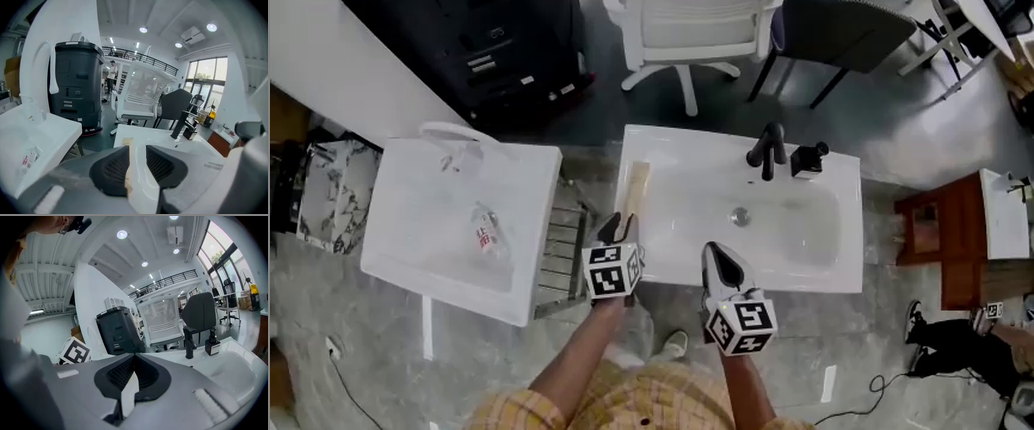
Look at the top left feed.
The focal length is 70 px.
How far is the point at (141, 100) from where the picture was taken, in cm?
It's roughly 70.5 cm from the lens.
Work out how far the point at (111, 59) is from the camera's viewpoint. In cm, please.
Looks like 437.8 cm.
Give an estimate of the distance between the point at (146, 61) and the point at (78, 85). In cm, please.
Close to 560.2 cm.
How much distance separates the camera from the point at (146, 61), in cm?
It's about 479.4 cm away.
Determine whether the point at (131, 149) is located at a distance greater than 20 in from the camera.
No.
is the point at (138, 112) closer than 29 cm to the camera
No.
